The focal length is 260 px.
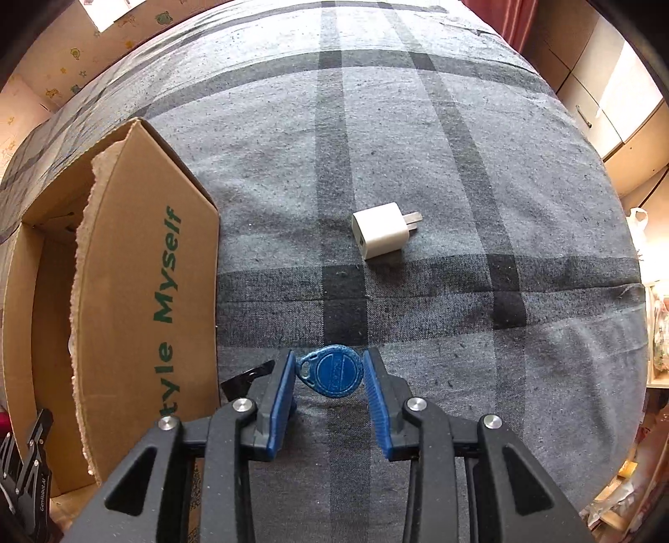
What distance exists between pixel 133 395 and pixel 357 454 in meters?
0.14

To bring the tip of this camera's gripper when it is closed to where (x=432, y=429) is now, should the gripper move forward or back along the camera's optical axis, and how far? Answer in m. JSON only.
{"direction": "back", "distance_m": 0.064}

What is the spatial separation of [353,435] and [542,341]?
5.97 inches

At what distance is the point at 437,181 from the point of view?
17.3 cm

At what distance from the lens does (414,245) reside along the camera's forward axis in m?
0.17

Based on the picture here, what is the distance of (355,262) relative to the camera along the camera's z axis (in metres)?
0.17

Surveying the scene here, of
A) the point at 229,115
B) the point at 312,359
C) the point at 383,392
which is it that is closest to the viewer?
the point at 383,392

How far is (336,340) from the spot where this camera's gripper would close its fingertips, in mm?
31

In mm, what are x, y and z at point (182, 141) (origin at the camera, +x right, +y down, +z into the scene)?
(-160, -162, 213)

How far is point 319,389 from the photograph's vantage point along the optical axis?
0.373 feet

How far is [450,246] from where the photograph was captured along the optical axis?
0.16 m

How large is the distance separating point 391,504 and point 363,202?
0.718 feet

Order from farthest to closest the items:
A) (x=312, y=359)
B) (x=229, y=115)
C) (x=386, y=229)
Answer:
(x=229, y=115), (x=386, y=229), (x=312, y=359)

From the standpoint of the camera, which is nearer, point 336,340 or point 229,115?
point 336,340

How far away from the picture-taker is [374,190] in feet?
0.59

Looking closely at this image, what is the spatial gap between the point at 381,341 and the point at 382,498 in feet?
0.37

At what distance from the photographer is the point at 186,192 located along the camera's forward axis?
13.6cm

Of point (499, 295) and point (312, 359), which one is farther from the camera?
point (499, 295)

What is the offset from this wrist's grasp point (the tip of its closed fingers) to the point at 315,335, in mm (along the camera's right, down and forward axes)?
(-11, -8, 32)

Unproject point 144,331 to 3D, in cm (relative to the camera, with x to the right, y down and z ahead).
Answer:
(-8.6, 1.9, 9.6)

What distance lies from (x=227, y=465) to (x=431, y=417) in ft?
0.20

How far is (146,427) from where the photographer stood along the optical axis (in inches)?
3.22

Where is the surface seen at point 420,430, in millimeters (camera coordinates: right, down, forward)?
(27, 43, 66)

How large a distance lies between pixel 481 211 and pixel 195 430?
0.22 metres

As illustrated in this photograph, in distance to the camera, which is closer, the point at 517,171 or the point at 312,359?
the point at 312,359

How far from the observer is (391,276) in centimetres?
16.4

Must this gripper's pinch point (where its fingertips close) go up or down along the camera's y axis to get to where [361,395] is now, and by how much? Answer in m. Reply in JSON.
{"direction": "down", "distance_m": 0.029}
